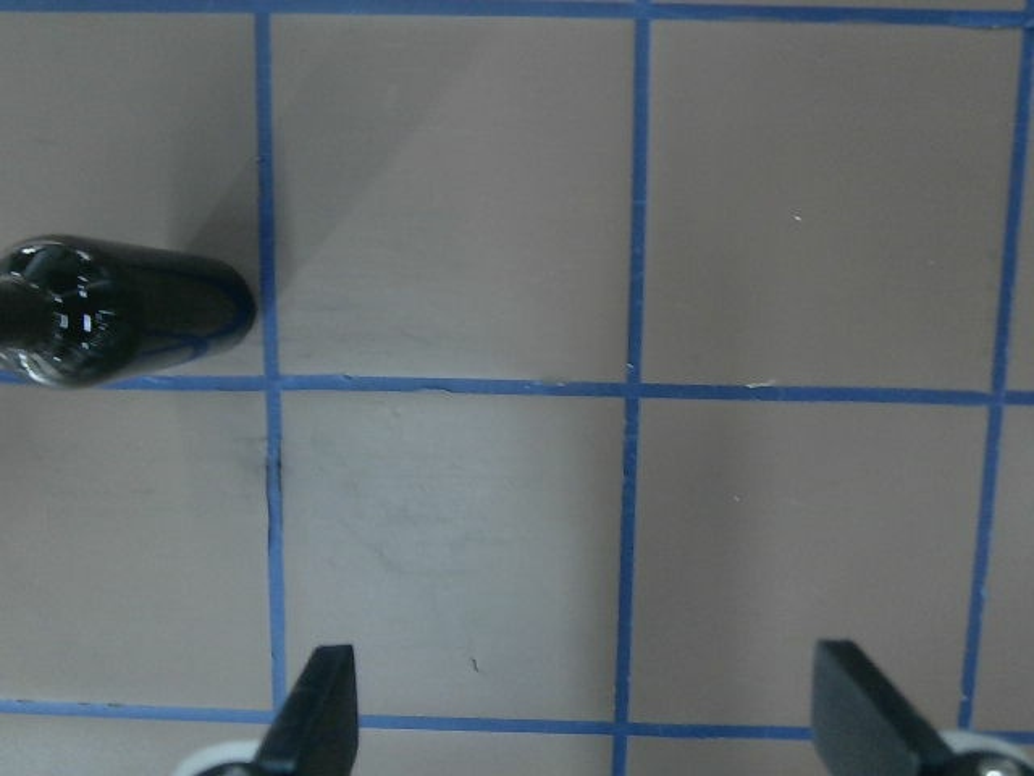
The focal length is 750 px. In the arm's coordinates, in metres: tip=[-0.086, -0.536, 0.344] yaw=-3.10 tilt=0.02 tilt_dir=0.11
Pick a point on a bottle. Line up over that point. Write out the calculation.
Bottle: at (94, 311)
Spot straight below the gripper: (551, 421)
Offset right in the picture ≈ -0.209 m
Offset up in the picture ≈ 0.076 m
Picture right, in the arm's axes = (cos(yaw), sin(yaw)) = (cos(-3.10), sin(-3.10)) = (-0.999, -0.042)
Picture up, in the arm's axes = (-sin(yaw), cos(yaw)) = (0.042, -0.999)
Move = offset right * picture right + offset up * picture up = -0.209 * (-0.999, -0.042) + 0.076 * (0.042, -0.999) = (0.212, -0.067) m
Goal = tip + move = (-0.086, -0.536) + (0.212, -0.067) = (0.126, -0.603) m
Length of the move = sqrt(0.212^2 + (-0.067)^2) = 0.222 m
Lined up before moving (within 0.02 m)? 0.222 >= 0.02, so no
